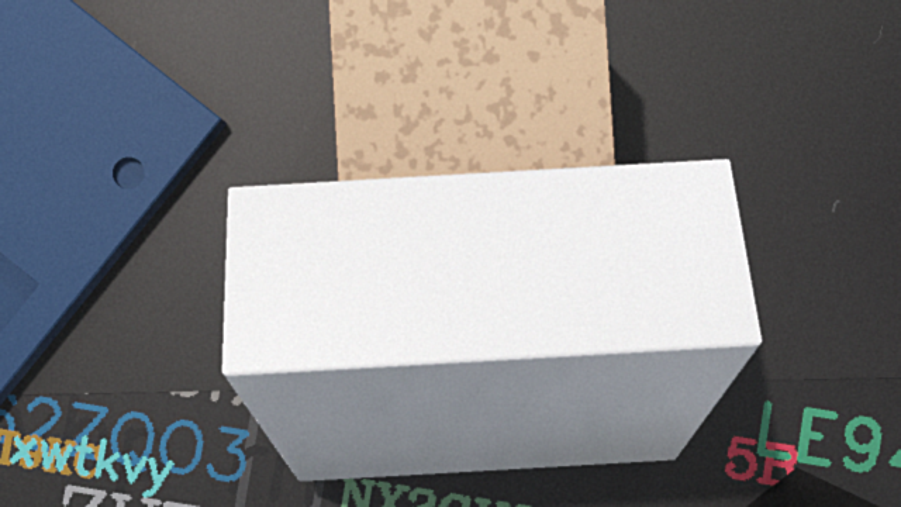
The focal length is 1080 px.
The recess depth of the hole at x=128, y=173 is 3mm.
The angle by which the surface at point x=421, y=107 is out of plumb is 90 deg.
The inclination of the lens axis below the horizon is 87 deg.
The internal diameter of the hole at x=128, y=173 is 9mm.
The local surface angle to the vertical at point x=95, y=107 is 90 deg.
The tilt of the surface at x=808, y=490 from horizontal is 90 deg.
